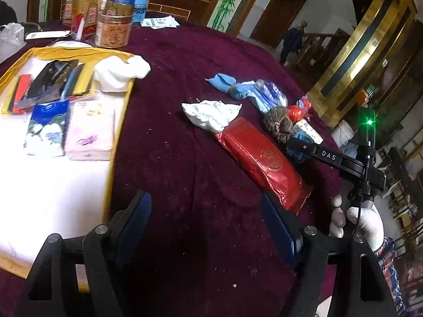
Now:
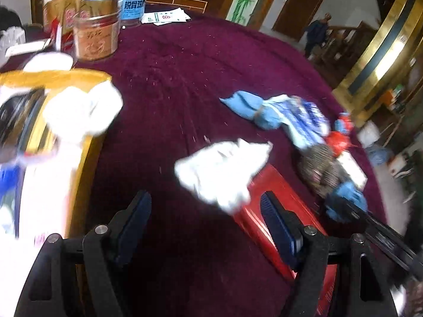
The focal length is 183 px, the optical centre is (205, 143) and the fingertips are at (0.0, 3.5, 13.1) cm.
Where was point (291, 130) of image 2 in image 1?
[256, 101]
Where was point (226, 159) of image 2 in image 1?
[212, 105]
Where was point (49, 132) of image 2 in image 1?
[94, 84]
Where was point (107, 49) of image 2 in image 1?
[122, 42]
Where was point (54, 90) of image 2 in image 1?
[90, 62]
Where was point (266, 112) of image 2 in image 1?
[238, 86]
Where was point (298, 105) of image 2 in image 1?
[262, 85]
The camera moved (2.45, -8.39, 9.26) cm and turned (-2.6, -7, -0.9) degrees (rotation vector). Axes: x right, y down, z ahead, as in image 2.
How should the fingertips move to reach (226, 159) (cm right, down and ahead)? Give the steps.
In image 1: (212, 105)
Lens distortion: small
Corrected for the turn = (212, 105) rotated by (2.6, 7, 0.9) degrees = (235, 96)
Parallax in y = 96 − 159 = -63 px
Pixels from centre = 96 − 143 = -47 px
Depth = (focal length × move down − pixels from centre × move ahead) / parallax = (183 × (-8.39) − (-47) × 9.26) / (-63) = (-1535.37 − (-435.22)) / (-63) = -1100.15 / (-63) = 17.5 cm
Right of the camera = (x − centre x) × depth / focal length = (226 − 205) × 17.5 / 183 = 2.0 cm
Down from the camera = (y − centre y) × depth / focal length = (159 − 143) × 17.5 / 183 = 1.5 cm
Offset = (right, down, depth) − fingertips = (2.0, 1.5, 17.5) − (0.0, 3.5, 13.1) = (2.0, -2.0, 4.4) cm
Between the fingers? no
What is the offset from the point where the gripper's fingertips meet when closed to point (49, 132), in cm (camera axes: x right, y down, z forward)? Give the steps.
In image 1: (94, 84)
Lens distortion: too large to triangulate
Estimated depth ≈ 12.9 cm
Right of the camera ≈ -15.2 cm
Down from the camera ≈ -1.1 cm
Offset = (right, down, depth) − fingertips = (-15.2, -1.1, 12.9) − (0.0, 3.5, 13.1) = (-15.2, -4.6, -0.2) cm
Between the fingers? no
